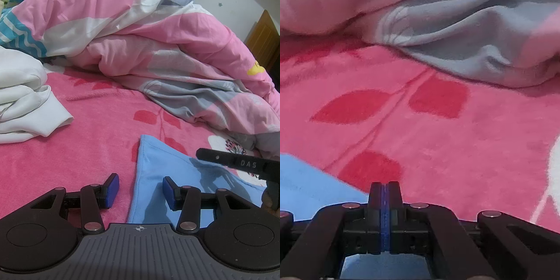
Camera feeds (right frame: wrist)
Q: What's the straight distance from the garment located at (286, 184) over to the surface at (508, 44) (centimeters)? Return JSON.
A: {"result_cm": 17.5}
Q: Of the surface at (547, 237) and the surface at (508, 44), which sits deeper in the scene? Return JSON.
A: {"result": "surface at (508, 44)"}
Q: From where this photo was taken, how far away is the garment located at (286, 184) (centimeters)? Return JSON.
A: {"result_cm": 18.9}
Q: What's the range from the camera to the surface at (558, 222) (centimeters)? Return JSON.
A: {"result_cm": 15.8}
Q: Let me know the depth of the surface at (558, 93). Give it in centimeters. Return JSON.
A: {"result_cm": 22.5}
Q: How long would a straight line from the surface at (558, 93) to the surface at (558, 222) be (centimeters)? Return JSON.
A: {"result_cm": 10.5}
Q: For the surface at (536, 246) and the surface at (335, 1), which is farther from the camera? Return JSON.
A: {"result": "surface at (335, 1)"}
